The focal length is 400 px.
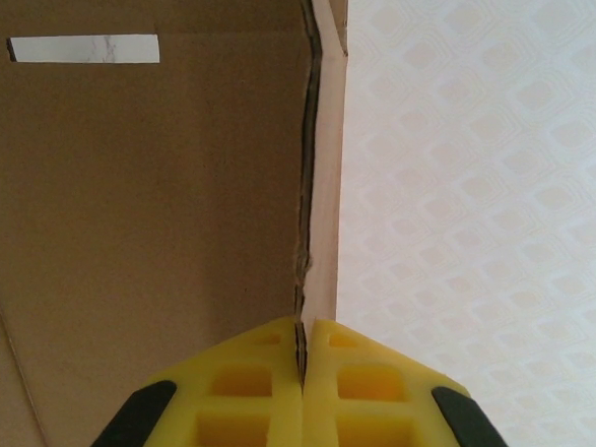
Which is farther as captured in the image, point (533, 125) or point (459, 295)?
point (459, 295)

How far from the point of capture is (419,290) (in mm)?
505

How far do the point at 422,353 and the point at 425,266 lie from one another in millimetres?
144

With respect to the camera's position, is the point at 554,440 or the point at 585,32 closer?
the point at 585,32

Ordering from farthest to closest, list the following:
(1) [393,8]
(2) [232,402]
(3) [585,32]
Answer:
(1) [393,8]
(3) [585,32]
(2) [232,402]

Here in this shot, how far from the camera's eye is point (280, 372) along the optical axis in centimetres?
6.9

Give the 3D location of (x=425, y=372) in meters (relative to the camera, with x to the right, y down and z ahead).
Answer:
(0.022, 0.026, 0.068)

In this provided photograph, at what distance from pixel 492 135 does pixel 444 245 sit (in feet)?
0.45

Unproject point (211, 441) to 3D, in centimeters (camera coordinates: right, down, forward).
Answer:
(-1.3, 3.4, 6.2)

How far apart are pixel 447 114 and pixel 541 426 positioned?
1.406 ft

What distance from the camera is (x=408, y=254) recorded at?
0.49 meters

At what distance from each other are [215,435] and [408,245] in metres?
0.45

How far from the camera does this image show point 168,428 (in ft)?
0.18

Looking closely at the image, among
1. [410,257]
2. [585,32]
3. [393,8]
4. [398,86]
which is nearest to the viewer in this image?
[585,32]

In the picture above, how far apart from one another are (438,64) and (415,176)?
0.386ft

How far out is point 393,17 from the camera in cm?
37.7

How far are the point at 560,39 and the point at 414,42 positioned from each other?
12.1cm

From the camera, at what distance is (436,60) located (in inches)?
14.81

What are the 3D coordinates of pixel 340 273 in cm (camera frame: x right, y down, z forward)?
(5.9, 6.9, 55.2)

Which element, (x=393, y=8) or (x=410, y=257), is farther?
(x=410, y=257)

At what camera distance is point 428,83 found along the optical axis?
15.31 inches

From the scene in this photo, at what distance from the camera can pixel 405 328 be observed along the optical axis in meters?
0.55

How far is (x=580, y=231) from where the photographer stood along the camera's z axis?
1.270 feet
